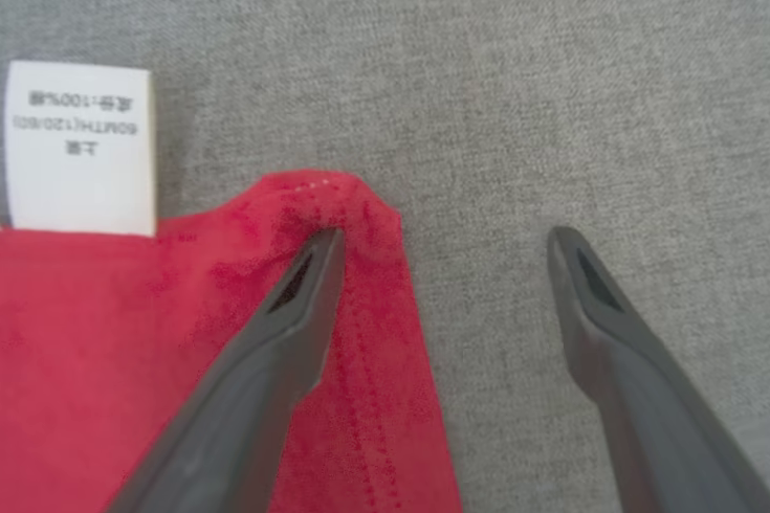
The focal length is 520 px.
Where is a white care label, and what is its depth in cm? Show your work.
Position in the image: (79, 104)
Edges: (78, 231), (84, 64)
Size in the image = √((84 - 78)² + (231 - 64)²) = 167 px
Physical size ≈ 3.3 cm
Depth = focal length · physical size / size in the image = 520 · 3.3 / 167 = 10.3 cm
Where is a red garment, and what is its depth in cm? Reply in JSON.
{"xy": [4, 350], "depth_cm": 10.2}
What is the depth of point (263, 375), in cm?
7.0
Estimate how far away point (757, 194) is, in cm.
11.0
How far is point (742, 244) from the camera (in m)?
0.109
